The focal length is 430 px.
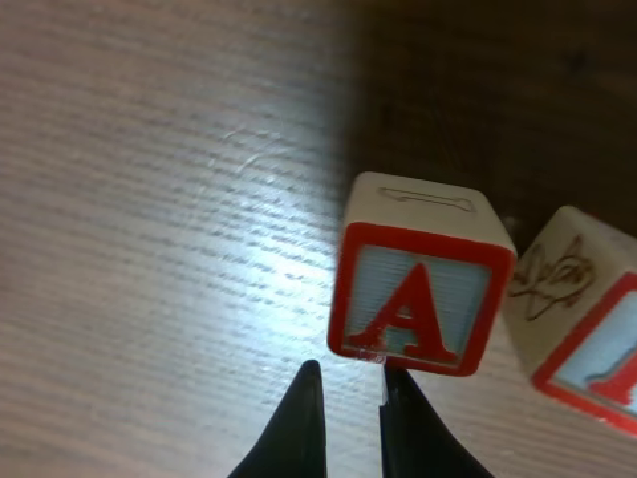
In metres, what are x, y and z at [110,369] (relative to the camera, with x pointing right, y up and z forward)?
(-0.064, -0.041, 0.137)

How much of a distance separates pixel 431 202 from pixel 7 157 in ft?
0.343

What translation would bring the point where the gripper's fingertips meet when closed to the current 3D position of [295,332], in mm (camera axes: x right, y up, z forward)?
(-11, 8, 25)

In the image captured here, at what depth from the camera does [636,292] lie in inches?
2.75

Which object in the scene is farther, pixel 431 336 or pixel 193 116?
pixel 193 116

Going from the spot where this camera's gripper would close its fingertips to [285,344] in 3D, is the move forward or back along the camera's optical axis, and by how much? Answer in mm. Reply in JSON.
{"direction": "forward", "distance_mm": 28}

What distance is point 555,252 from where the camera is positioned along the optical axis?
0.289 feet

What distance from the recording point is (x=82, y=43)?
0.315ft

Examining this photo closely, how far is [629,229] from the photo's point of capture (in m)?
0.094

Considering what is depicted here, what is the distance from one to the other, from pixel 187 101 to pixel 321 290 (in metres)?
0.056

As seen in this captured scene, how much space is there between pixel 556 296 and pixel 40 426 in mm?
169

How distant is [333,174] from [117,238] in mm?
61

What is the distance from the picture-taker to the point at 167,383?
0.136 meters

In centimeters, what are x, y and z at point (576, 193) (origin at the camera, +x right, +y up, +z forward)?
(5.8, 1.0, 9.3)

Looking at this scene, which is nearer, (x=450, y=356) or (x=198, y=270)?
(x=450, y=356)

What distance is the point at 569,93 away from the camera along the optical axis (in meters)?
0.085

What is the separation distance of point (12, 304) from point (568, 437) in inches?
6.63

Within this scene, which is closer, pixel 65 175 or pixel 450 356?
pixel 450 356

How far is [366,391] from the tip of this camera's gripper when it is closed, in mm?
33

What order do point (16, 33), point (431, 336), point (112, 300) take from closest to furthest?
1. point (431, 336)
2. point (16, 33)
3. point (112, 300)

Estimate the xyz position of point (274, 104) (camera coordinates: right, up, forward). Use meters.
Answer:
(-0.010, 0.030, 0.095)

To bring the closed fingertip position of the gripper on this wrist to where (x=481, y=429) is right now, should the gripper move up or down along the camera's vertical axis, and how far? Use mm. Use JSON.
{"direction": "down", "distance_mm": 22}

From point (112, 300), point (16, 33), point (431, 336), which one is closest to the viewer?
point (431, 336)

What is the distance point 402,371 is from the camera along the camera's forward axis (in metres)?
0.082

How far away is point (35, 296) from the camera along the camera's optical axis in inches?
5.08

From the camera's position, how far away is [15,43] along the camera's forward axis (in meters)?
0.098

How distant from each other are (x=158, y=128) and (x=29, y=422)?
0.121 meters
